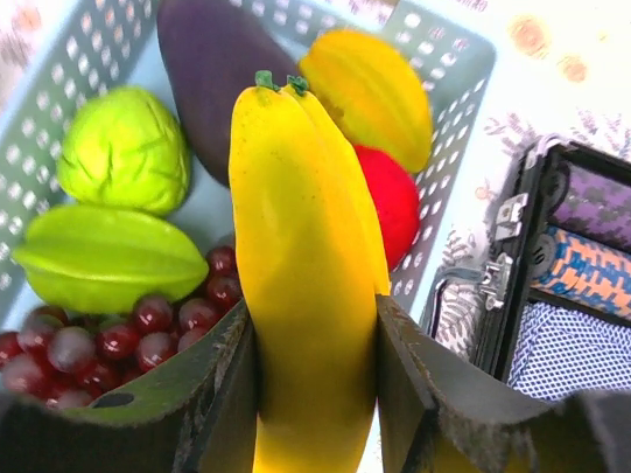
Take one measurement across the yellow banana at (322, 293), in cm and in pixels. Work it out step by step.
Physical span ≈ 3.0 cm
Opposite edges: (245, 298), (374, 291)
Apparent span = √((374 − 245)² + (298 − 291)²) = 129 px
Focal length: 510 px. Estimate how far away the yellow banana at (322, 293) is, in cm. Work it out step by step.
Distance = focal length × physical span ÷ apparent span = 510 × 3.0 ÷ 129 = 11.9 cm
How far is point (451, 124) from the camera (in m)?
0.30
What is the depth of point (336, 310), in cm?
11.3
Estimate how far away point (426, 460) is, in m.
0.07
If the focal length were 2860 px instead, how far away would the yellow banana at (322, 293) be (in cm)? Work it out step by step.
Distance = focal length × physical span ÷ apparent span = 2860 × 3.0 ÷ 129 = 66.5 cm
